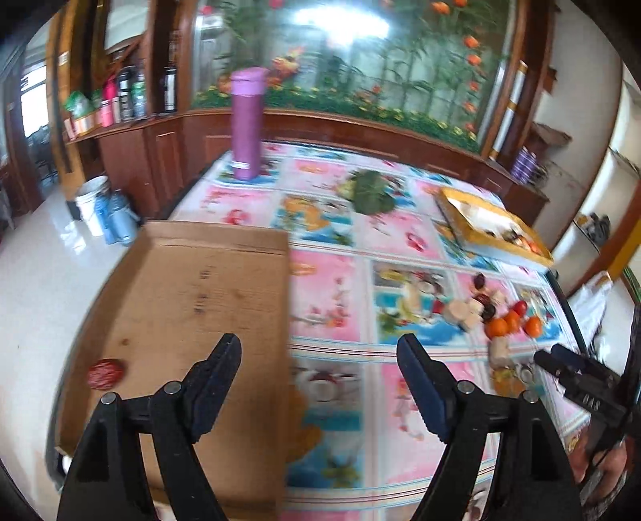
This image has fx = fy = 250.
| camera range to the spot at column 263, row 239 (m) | 0.299 |
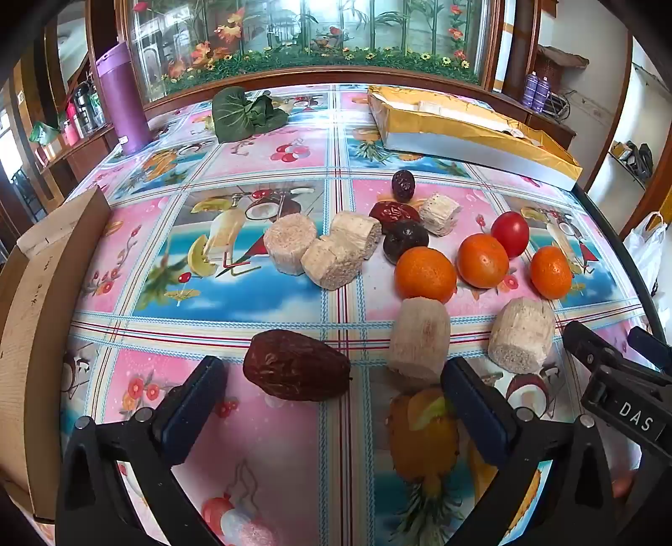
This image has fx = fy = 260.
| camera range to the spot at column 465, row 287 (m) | 0.140 |
